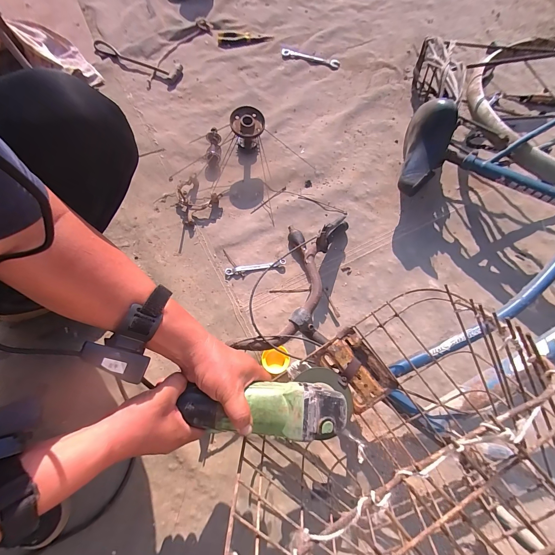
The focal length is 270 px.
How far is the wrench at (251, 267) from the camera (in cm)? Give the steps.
Edges: (224, 273), (286, 262)
Actual size parallel to the image plane: about 14.8 cm
Size in pixels = sqrt((286 - 224)^2 + (273 - 262)^2) = 63 px
Distance = focal length * actual size / size in pixels = 270 * 14.8 / 63 = 63.4 cm
